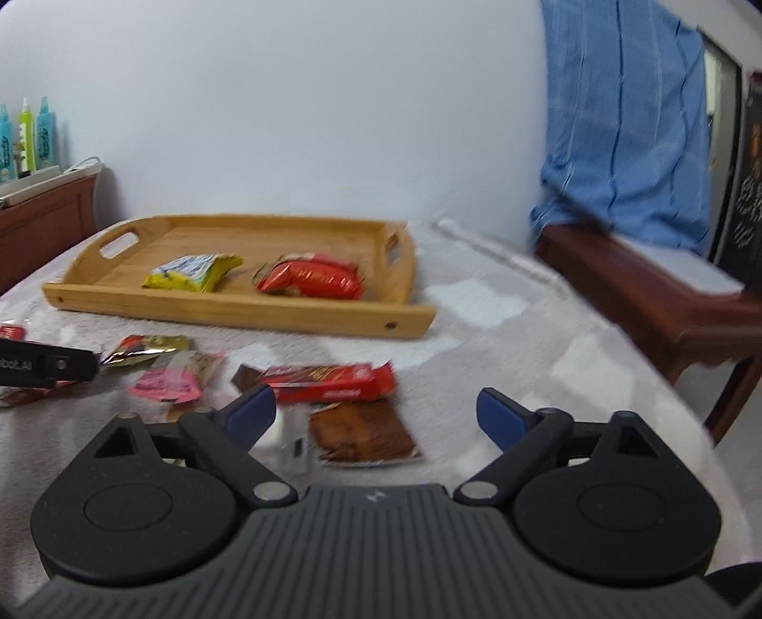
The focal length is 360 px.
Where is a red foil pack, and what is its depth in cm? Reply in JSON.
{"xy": [318, 276], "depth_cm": 26.6}
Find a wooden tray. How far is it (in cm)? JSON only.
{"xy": [94, 272], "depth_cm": 29.3}
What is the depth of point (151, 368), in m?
0.176
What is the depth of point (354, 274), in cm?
27.7
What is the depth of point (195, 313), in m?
0.251
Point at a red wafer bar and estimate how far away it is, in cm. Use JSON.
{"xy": [295, 383], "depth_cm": 19.1}
